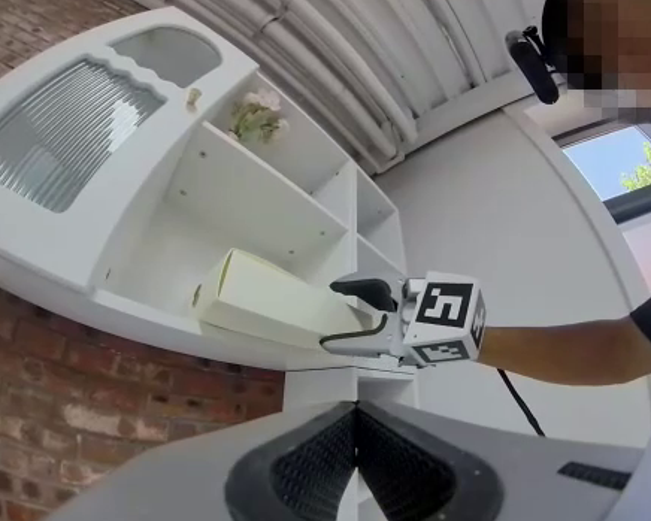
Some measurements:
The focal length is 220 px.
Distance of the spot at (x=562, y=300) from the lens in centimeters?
about 56.6 cm
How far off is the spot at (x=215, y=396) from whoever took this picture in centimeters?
about 47.2 cm
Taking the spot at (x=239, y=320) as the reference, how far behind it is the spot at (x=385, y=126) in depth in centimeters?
about 123.2 cm
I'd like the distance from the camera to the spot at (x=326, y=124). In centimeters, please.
about 132.1 cm
